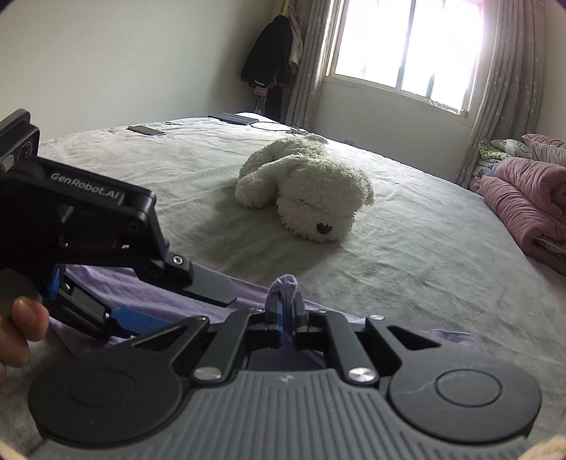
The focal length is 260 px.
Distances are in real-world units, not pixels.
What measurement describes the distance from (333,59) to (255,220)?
8.028 feet

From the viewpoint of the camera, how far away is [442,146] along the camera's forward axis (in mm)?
1860

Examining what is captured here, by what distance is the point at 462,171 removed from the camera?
5.698 feet

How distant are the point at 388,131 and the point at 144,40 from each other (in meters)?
2.054

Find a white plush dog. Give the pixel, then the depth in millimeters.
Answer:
[307, 190], 347 millimeters

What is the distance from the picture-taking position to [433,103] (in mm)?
1830

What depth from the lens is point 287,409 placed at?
0.045 metres

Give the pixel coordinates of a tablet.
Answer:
[234,118]

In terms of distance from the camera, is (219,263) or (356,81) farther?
(356,81)

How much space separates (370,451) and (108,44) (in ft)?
6.100

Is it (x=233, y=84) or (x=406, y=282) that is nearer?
(x=406, y=282)

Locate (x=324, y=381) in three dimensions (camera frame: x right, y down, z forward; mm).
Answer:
(9, 33, 53)

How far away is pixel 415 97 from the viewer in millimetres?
1892

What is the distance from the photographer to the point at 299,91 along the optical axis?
2.154 meters

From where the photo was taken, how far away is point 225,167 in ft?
1.845

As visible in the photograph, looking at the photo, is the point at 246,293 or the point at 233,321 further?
the point at 246,293

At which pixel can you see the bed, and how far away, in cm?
(406, 255), 38.3 cm

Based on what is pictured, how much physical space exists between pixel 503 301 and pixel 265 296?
387mm

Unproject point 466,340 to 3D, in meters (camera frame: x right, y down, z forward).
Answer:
(0.212, 0.123, 0.234)

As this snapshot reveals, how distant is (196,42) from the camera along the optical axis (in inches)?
59.68

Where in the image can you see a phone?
(147,130)
